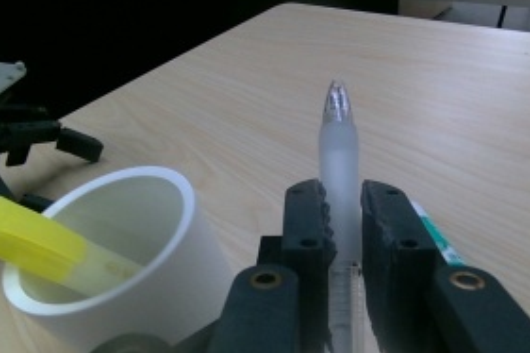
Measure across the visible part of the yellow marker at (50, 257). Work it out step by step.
Actual size ≈ 2.5 cm
Opposite edges: (41, 279), (65, 226)
Size in the image = sqrt((65 - 41)^2 + (279 - 226)^2) = 58 px
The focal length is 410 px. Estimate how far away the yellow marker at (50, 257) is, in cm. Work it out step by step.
Distance from the camera = focal length * actual size / size in the image = 410 * 2.5 / 58 = 17.7 cm
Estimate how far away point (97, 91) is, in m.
0.93
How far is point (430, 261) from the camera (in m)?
0.07
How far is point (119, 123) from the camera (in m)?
0.47
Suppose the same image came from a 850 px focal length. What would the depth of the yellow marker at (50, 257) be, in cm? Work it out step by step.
Distance from the camera = focal length * actual size / size in the image = 850 * 2.5 / 58 = 36.6 cm
